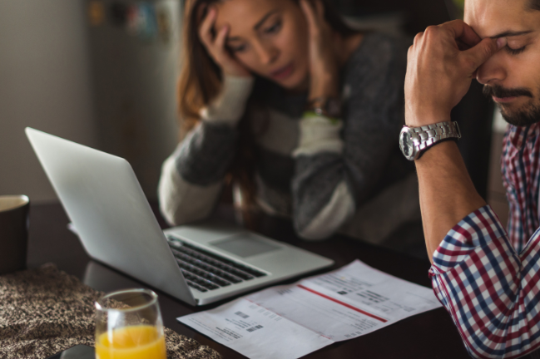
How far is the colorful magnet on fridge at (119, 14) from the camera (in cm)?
296.7
